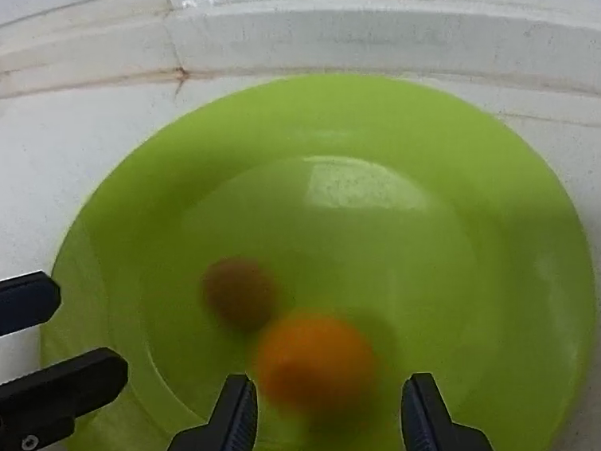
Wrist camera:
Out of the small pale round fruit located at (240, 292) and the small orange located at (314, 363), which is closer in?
The small orange is nearer the lens.
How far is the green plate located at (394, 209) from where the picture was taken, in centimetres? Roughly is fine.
It's about 20 cm away.
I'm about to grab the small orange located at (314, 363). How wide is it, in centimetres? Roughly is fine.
Probably around 4 cm.
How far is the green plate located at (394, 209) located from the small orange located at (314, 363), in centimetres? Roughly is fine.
Around 8 cm.
